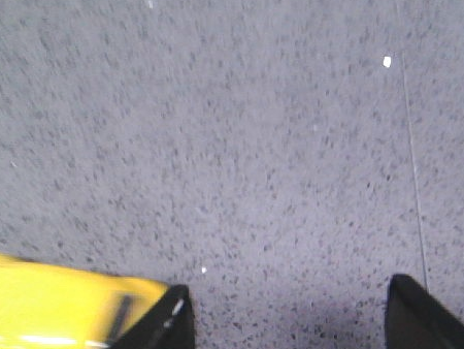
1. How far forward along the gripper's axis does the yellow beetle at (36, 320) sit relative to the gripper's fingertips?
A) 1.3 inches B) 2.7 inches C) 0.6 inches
B
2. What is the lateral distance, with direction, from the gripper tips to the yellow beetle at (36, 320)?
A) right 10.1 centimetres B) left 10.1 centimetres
B
